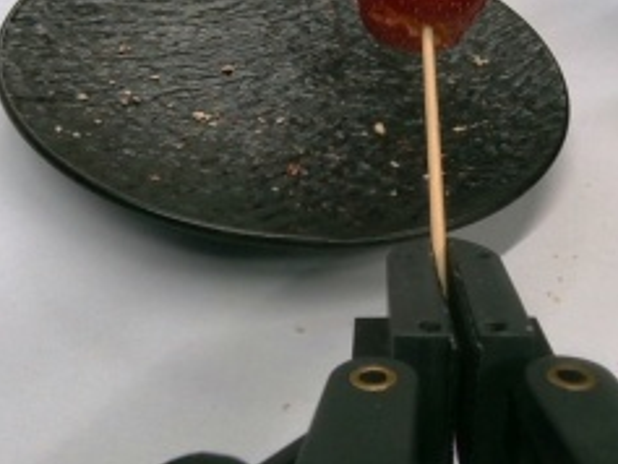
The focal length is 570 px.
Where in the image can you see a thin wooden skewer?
(431, 139)

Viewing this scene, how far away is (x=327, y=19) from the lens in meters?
0.259

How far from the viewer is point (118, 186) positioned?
0.164 m

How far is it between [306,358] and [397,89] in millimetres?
124

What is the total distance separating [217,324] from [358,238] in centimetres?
4.6

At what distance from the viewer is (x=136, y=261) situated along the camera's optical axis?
0.577 feet

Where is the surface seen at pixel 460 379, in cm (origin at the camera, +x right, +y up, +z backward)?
(2.0, -2.0, -7.3)

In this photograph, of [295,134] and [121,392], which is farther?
[295,134]

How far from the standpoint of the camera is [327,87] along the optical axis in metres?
0.227

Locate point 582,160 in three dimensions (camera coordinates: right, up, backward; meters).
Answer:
(0.114, 0.030, -0.224)

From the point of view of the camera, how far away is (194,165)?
18.4 centimetres

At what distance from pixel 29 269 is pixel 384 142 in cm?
12.0

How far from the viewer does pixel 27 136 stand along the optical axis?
173 mm

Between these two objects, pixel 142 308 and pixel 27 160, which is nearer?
pixel 142 308

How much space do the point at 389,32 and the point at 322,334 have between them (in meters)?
0.084

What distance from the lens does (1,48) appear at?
0.199m

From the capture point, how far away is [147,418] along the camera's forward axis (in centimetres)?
14.4

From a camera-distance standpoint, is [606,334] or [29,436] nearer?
[29,436]
